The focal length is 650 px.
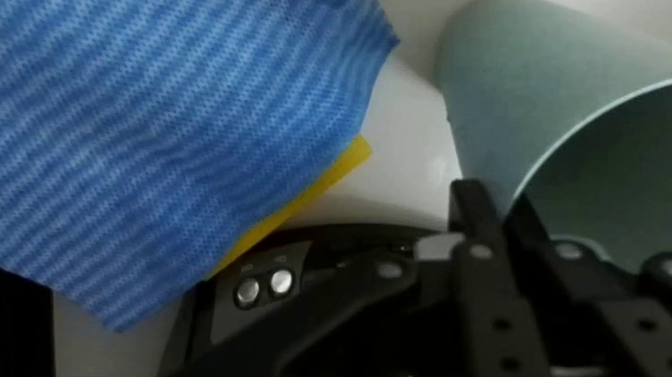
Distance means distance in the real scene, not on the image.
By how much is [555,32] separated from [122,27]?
0.126 m

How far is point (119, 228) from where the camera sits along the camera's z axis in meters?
0.231

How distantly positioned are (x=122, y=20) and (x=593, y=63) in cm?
13.0

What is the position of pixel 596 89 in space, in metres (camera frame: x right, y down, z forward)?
(0.059, -0.022, 0.143)

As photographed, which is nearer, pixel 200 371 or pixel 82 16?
pixel 200 371

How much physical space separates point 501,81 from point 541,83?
2.0 centimetres

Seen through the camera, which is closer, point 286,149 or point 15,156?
point 15,156

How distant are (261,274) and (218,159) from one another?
0.210 ft

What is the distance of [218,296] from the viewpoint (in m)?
0.263

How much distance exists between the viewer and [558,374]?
97 mm

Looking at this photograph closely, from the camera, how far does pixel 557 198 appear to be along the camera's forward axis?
0.232 metres

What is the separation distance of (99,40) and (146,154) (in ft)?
0.139

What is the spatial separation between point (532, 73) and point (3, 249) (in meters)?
0.174

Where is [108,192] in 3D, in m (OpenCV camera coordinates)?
(-0.075, 0.001, 0.221)

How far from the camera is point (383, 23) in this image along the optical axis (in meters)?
0.246

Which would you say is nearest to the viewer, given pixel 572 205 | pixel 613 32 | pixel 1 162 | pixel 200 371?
pixel 200 371

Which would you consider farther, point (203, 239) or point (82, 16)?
point (203, 239)

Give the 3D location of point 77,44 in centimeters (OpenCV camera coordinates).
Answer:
(-7.3, -4.1, 18.7)

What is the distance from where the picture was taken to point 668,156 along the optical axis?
0.202m

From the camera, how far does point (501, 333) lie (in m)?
0.096

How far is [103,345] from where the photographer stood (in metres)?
0.292

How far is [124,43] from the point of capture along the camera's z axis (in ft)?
0.631

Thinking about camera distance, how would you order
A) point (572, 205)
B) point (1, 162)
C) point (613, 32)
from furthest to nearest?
1. point (572, 205)
2. point (1, 162)
3. point (613, 32)
